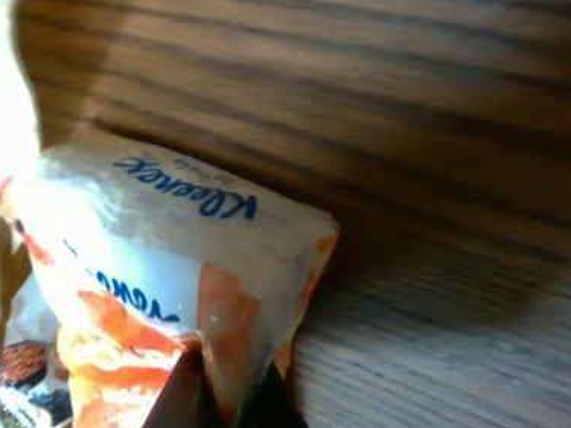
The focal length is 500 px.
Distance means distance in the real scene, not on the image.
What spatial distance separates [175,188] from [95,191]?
0.01 m

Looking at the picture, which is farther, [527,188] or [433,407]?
[433,407]

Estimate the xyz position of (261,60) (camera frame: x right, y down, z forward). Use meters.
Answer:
(-0.004, -0.022, 0.071)

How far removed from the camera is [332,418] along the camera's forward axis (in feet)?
0.36

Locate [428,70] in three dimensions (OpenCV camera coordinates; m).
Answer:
(0.018, -0.018, 0.063)

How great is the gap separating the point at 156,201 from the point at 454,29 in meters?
0.05

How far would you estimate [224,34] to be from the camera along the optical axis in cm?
7.1

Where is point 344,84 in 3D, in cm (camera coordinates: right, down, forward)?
(0.8, -1.8, 6.8)

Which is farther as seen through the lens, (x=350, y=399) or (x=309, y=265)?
(x=350, y=399)

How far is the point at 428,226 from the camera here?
0.248 feet

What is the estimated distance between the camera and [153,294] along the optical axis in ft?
0.26

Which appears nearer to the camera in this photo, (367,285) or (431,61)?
(431,61)

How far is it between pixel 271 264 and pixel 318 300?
0.02 m

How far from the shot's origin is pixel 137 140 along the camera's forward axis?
0.09m

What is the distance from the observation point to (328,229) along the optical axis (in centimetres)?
8.1

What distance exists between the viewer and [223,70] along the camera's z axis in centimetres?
7.4

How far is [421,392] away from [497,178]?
4.7 centimetres

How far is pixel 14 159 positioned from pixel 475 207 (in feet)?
0.27

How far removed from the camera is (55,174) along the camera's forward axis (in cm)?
8.4

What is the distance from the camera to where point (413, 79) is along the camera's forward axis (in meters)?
0.07
